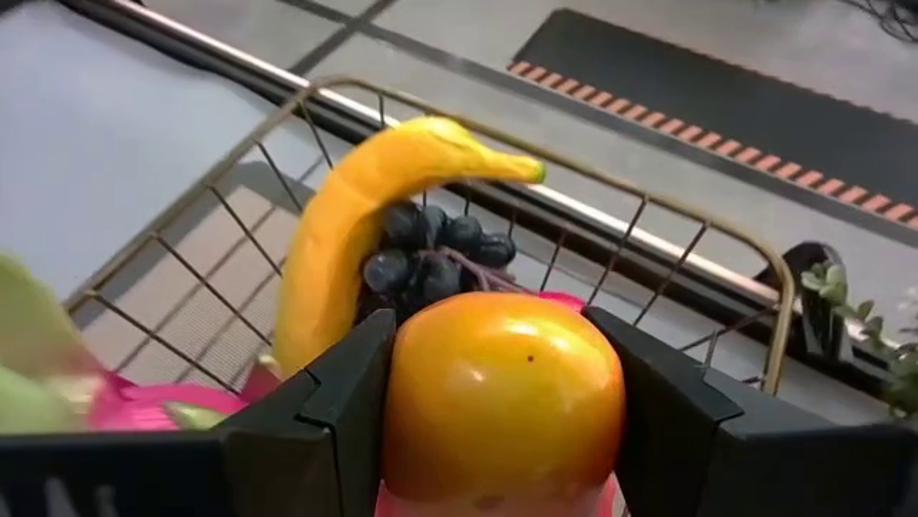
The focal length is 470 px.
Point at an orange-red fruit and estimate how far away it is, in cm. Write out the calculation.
Location: (501, 395)
Edge pixels: (387, 397), (623, 397)
Size in pixels = 623 − 387 = 236 px
Actual size ≈ 4.0 cm
Depth = focal length × actual size / size in pixels = 470 × 4.0 / 236 = 8.0 cm
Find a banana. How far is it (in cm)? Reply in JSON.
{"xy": [352, 216], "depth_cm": 20.7}
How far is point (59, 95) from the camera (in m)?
0.390
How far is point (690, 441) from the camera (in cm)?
6.5
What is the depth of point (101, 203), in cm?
33.3
